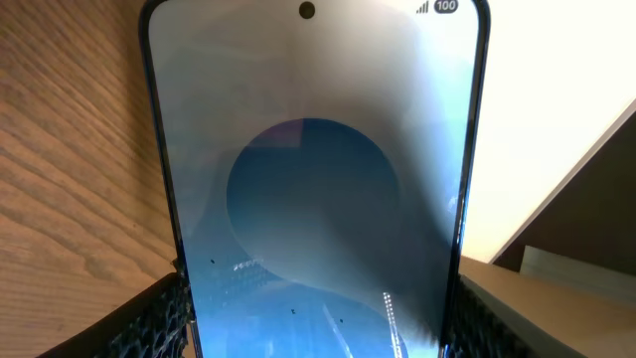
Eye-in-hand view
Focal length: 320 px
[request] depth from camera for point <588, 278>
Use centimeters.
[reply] 82.9
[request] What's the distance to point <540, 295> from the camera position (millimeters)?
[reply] 839
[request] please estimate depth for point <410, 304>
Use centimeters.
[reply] 8.7
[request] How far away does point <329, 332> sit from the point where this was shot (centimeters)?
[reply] 9.0
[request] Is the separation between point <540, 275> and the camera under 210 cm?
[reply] Yes.
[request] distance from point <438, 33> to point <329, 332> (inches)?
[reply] 3.1
